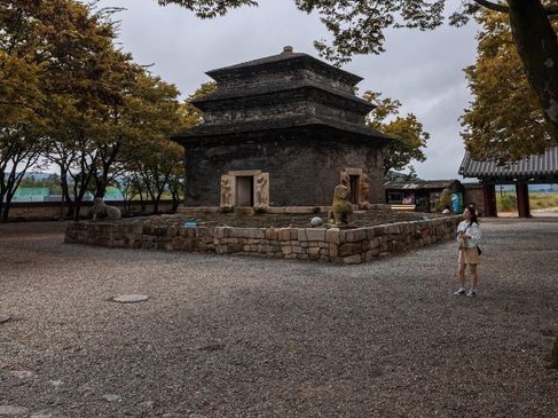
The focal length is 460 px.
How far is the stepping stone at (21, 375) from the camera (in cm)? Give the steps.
Edge pixels: (11, 373), (34, 374)
True size ~ 23.1 cm
Apparent size = sqrt((34 - 11)**2 + (374 - 373)**2) = 23 px
Depth = focal length * true size / apparent size = 460 * 23.1 / 23 = 462.0 cm
